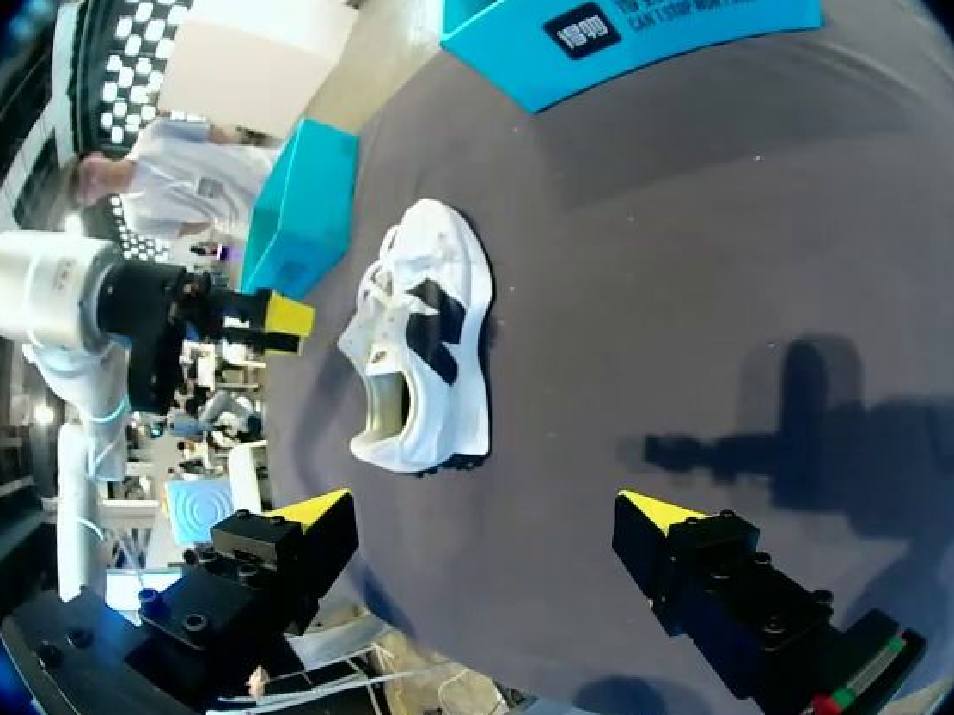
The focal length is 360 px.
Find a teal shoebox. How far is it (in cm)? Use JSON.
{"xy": [299, 226], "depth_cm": 52.0}
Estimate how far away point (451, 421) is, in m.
0.327
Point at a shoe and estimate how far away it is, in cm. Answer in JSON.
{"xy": [411, 337], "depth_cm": 30.9}
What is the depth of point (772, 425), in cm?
18.4
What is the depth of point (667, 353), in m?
0.240
